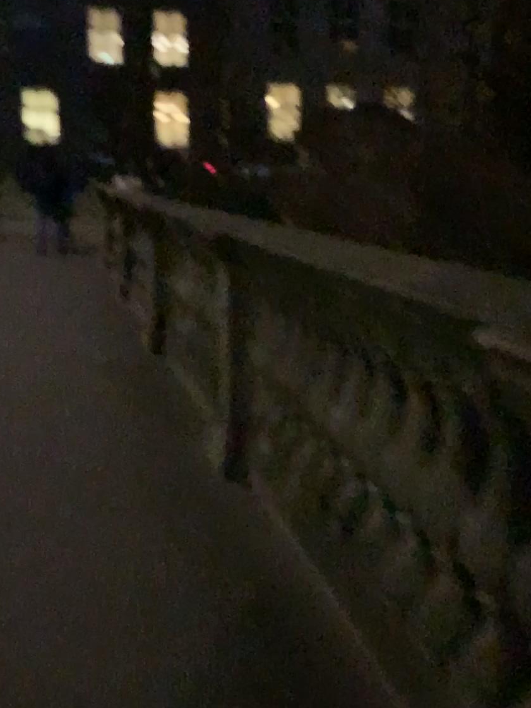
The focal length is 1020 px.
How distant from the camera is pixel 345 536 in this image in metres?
3.15

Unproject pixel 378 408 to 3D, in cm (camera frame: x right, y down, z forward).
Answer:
(33, 16, 293)

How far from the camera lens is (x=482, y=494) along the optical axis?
225 centimetres

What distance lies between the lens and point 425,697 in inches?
93.2

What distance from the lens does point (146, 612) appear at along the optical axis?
3.09 m

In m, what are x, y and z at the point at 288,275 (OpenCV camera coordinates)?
(0.08, -0.28, 3.60)

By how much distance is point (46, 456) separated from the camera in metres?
4.82

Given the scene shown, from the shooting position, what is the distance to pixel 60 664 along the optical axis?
9.09 ft

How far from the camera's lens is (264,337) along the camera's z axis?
163 inches

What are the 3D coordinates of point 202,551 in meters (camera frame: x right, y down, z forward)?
(-0.22, 0.70, 3.60)

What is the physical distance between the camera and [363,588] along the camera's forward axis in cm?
291

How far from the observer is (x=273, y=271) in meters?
3.80
